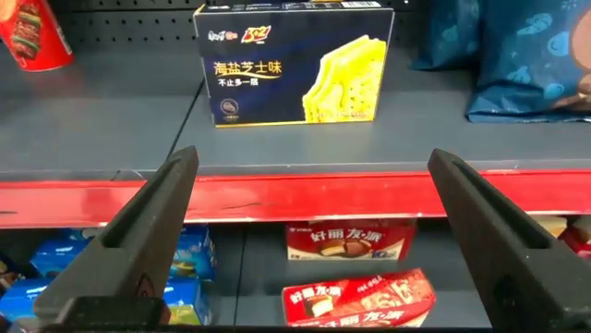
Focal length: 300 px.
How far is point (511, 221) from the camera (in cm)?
8.5
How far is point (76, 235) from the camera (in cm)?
57.8
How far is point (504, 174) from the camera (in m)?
0.264
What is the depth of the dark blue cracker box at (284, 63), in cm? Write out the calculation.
Real span ≈ 16.6 cm
Endpoints: (203, 66), (385, 61)
Span in the image = sqrt((385 - 203)^2 + (66 - 61)^2) = 182 px
Distance = focal length * real span / span in the image = 300 * 16.6 / 182 = 27.4 cm
